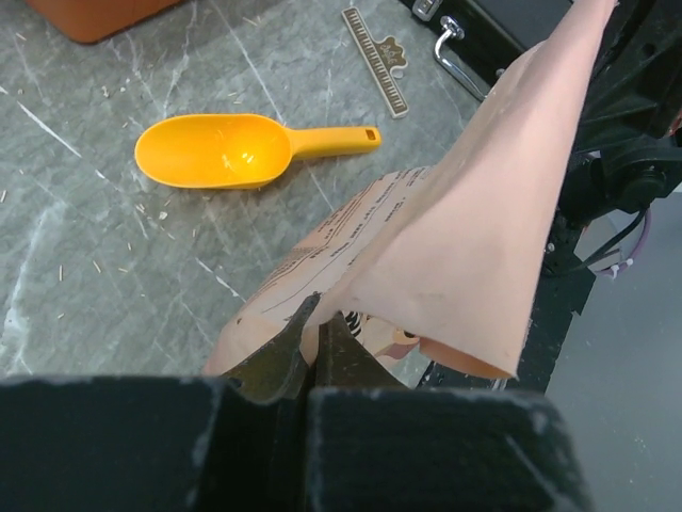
- What's the range from the camera to the surface at column 153, row 351, in mm?
- 298 millimeters.
- How far away from the viewer does the scoop seen at column 229, row 153 sit, in mm?
- 341 millimeters.
- Checking: how far is the surface at column 17, row 309 from my camera right now, in mm?
- 275 millimeters.
- Order the small ruler seen at column 375, row 75 and the surface at column 323, row 164 by distance to the camera: which is closest?
- The surface at column 323, row 164.
- What's nearer the camera in this picture, the surface at column 260, row 75 or the surface at column 674, row 349?
- The surface at column 260, row 75.
- What's the camera depth reading for the surface at column 586, row 388, in mm?
- 434 millimeters.
- what is distance of the surface at column 614, row 319 to the camera
Measure in mm.
- 487 millimeters.
- Please compute the straight-line distance between the scoop seen at column 229, row 153 and the small ruler seen at column 375, row 75. Measure in mm.
- 220 millimeters.
